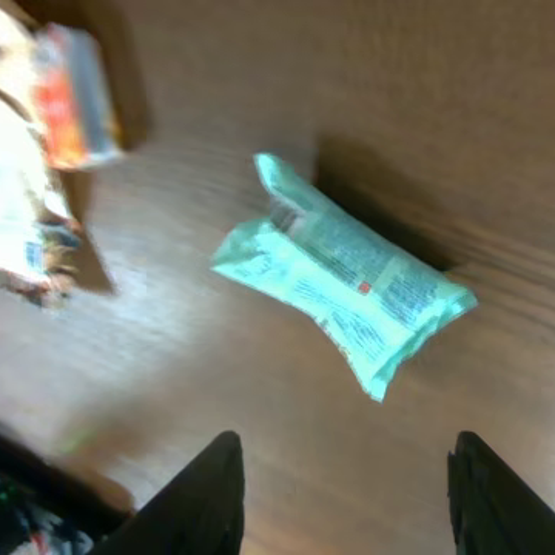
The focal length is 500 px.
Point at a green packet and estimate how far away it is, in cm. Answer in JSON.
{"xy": [304, 255], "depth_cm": 24.3}
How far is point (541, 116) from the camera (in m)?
0.22
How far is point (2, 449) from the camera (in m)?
0.50
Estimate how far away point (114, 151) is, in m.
0.31
